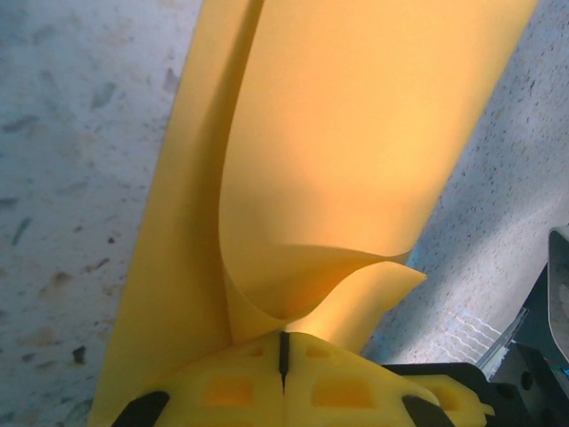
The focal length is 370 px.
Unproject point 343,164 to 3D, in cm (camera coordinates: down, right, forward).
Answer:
(-1.0, 1.3, 8.0)

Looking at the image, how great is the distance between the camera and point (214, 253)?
0.066 m

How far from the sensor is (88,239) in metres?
0.049

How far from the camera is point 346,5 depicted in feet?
0.202

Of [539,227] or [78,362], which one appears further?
[539,227]

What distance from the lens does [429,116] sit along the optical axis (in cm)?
9.7

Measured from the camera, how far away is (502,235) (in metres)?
0.227

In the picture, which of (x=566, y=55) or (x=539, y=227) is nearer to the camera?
(x=566, y=55)

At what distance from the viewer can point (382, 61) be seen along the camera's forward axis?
0.074 metres

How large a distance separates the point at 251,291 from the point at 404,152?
5.3cm

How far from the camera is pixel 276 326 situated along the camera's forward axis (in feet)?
0.290

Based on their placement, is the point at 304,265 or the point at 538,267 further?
the point at 538,267

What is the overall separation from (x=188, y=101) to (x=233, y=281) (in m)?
0.036

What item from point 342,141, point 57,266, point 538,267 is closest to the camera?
point 57,266

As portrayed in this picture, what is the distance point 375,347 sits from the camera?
0.496 ft

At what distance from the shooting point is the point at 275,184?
0.226 ft

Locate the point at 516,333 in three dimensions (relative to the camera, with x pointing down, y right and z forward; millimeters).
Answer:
(192, 370, 589)

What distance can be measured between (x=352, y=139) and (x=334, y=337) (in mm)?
65

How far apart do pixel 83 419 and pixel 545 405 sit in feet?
0.444

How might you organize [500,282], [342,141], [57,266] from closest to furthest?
[57,266]
[342,141]
[500,282]

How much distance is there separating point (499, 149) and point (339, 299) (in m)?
0.100

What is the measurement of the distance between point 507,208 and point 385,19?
17.7 centimetres

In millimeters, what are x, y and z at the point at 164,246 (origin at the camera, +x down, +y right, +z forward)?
(5, -19, 58)
